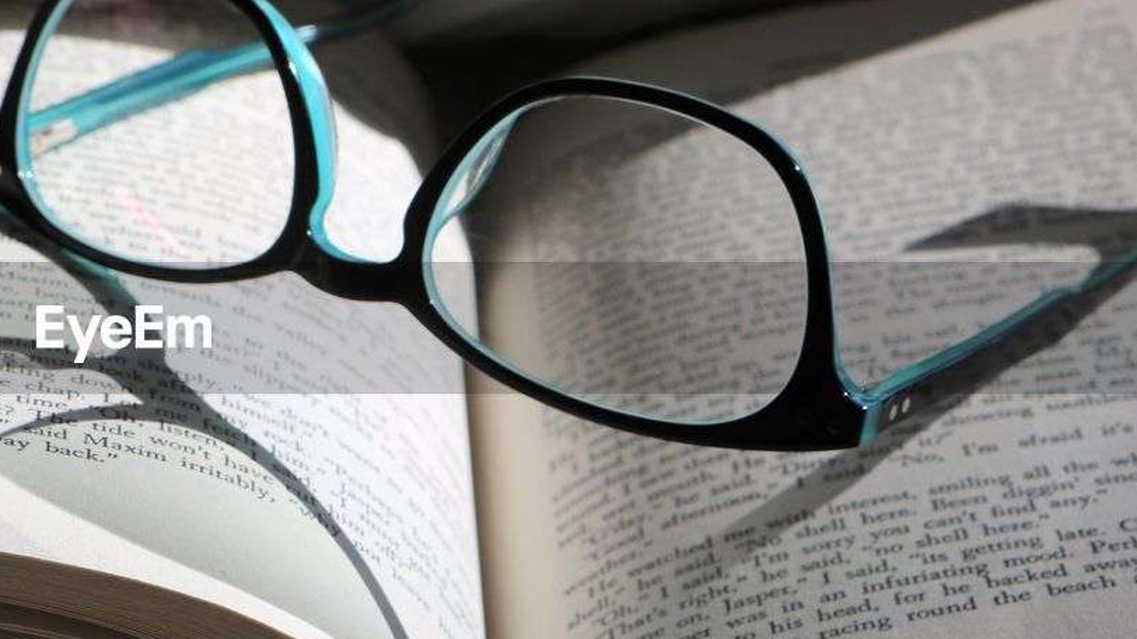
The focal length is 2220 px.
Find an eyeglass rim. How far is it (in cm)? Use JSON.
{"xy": [406, 271], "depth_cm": 31.7}
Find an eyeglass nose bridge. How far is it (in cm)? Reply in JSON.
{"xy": [346, 273], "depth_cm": 31.8}
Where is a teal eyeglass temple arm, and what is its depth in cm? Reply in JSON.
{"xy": [259, 55], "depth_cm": 35.8}
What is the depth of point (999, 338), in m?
0.319
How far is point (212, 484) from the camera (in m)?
0.288
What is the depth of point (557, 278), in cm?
35.0
